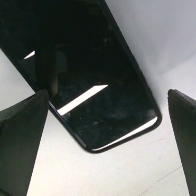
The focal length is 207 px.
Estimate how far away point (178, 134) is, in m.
0.126
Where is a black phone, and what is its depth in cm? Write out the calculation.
Position in the image: (67, 48)
Edges: (26, 80), (119, 29)
Size in pixels = sqrt((119 - 26)^2 + (80 - 29)^2) = 106 px
Actual size: about 7.8 cm
Depth = focal length * actual size / size in pixels = 207 * 7.8 / 106 = 15.2 cm
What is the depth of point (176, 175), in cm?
21.4
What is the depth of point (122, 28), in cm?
14.1
